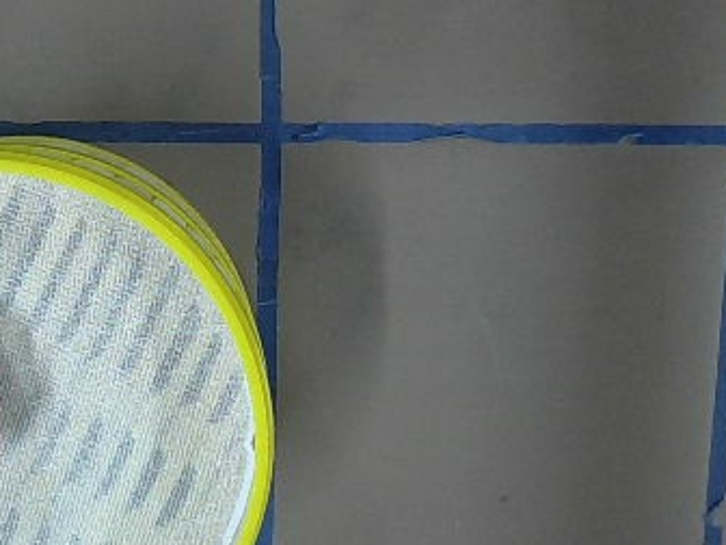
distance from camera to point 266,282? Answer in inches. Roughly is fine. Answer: 19 inches
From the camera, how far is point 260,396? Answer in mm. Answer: 378 millimetres
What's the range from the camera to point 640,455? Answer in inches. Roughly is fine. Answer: 21 inches
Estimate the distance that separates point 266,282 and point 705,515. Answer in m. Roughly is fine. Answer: 0.26 metres
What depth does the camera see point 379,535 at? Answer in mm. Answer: 527 millimetres
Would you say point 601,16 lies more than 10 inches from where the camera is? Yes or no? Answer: yes
